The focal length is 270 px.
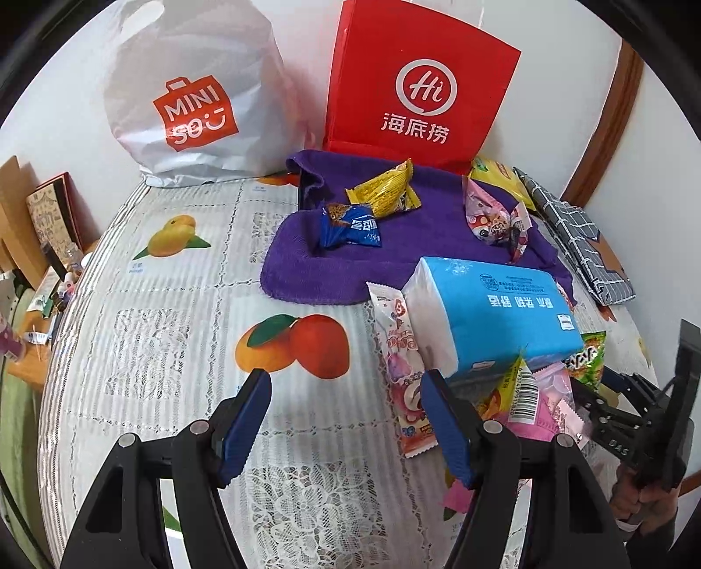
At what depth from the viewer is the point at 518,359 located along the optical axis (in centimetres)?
14.7

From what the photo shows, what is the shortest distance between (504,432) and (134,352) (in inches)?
9.08

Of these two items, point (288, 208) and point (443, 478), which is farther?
point (288, 208)

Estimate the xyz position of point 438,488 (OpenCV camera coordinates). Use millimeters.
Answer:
(61, 122, 140)

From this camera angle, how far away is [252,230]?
0.250 meters

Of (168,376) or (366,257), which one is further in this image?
(366,257)

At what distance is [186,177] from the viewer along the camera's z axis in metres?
0.278

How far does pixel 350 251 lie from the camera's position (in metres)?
0.248

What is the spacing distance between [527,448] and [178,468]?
0.346ft

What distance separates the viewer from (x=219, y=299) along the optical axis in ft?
0.655

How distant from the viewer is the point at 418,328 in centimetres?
18.7

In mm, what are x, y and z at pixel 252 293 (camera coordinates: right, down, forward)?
(-75, -8, 207)

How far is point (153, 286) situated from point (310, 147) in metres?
0.288

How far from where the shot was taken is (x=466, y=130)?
0.961ft

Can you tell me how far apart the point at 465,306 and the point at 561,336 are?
0.100 metres

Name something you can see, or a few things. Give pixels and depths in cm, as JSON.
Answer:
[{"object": "blue tissue pack", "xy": [491, 307], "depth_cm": 16.1}, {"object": "blue snack", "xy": [351, 226], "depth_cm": 24.4}, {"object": "yellow snack", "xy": [386, 191], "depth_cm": 26.4}, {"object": "white Miniso bag", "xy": [193, 101], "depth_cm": 19.4}, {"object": "fruit-print tablecloth", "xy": [175, 350], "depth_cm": 16.7}, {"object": "red paper bag", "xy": [416, 88], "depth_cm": 24.8}]

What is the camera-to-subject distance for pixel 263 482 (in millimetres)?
129
